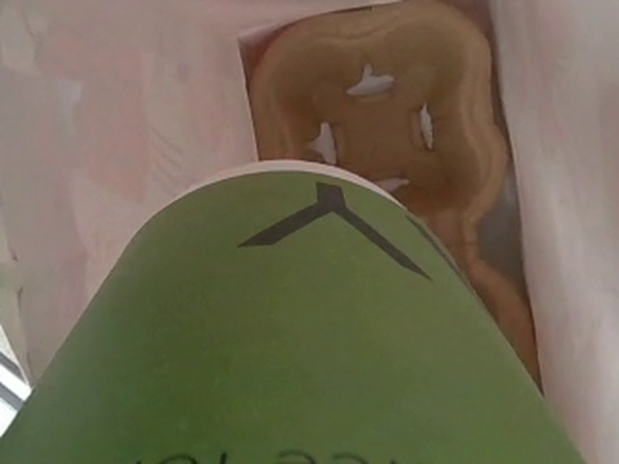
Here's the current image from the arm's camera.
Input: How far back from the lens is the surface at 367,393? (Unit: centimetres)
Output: Its depth is about 7.0 centimetres.
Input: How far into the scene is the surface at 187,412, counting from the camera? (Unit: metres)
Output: I'd estimate 0.067 metres.
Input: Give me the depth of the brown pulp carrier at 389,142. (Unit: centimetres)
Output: 32.5 centimetres from the camera.
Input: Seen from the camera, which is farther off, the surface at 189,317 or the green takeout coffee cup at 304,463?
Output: That's the surface at 189,317.
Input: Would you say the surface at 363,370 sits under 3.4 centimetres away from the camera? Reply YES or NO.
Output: NO
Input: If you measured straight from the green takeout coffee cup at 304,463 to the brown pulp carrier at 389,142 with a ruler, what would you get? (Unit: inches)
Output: Roughly 10.8 inches.
